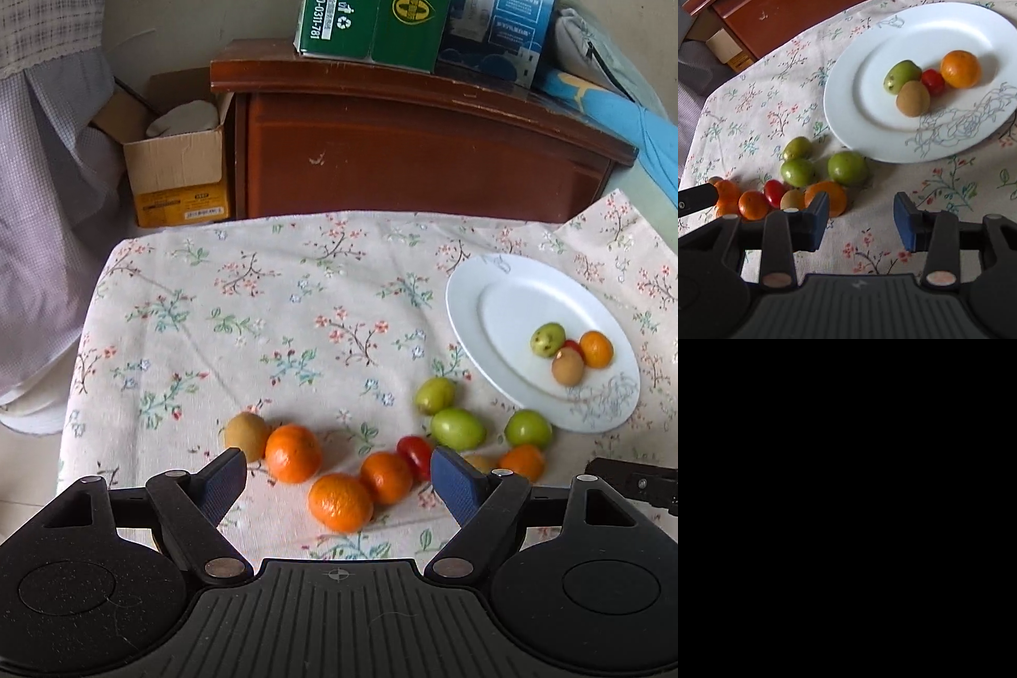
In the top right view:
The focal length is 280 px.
Prompt: narrower than 5.9 centimetres, the brown fruit seen at column 913, row 98?
Response: yes

